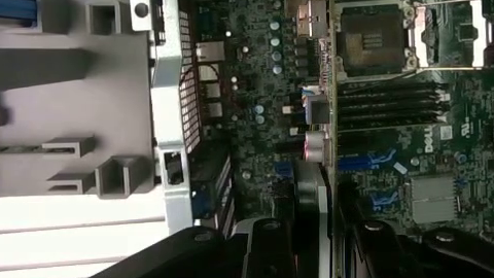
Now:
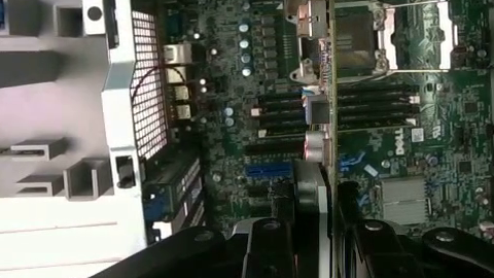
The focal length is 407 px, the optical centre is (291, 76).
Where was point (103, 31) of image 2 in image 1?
[149, 28]
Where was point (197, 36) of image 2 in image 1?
[228, 34]
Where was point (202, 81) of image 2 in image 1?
[233, 79]
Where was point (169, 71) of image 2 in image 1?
[202, 69]
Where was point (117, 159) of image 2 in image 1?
[166, 155]
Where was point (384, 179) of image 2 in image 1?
[413, 177]
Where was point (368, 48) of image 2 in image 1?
[399, 46]
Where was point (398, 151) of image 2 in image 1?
[427, 149]
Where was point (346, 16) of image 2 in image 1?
[375, 15]
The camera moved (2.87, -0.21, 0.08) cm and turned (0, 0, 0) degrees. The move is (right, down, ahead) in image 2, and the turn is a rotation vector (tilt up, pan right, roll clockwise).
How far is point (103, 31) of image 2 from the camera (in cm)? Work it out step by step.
Same point in image 1: (149, 28)
Lens distortion: small
With the camera's turn undone = (149, 28) rotated by (0, 0, 0) degrees = (149, 28)
Shift in x = 149 - 103 = 46 px
Pixels from centre = 149 - 291 = -142 px
Depth = (focal length * move right - pixels from centre * move ahead) / shift = (407 * 2.87 - (-142) * 0.08) / 46 = (1168.09 - (-11.36)) / 46 = 1179.45 / 46 = 25.6 cm
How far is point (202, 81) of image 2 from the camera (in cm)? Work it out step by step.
Same point in image 1: (233, 79)
Lens distortion: small
With the camera's turn undone = (233, 79) rotated by (0, 0, 0) degrees = (233, 79)
Shift in x = 233 - 202 = 31 px
Pixels from centre = 233 - 291 = -58 px
Depth = (focal length * move right - pixels from centre * move ahead) / shift = (407 * 2.87 - (-58) * 0.08) / 31 = (1168.09 - (-4.64)) / 31 = 1172.73 / 31 = 37.8 cm
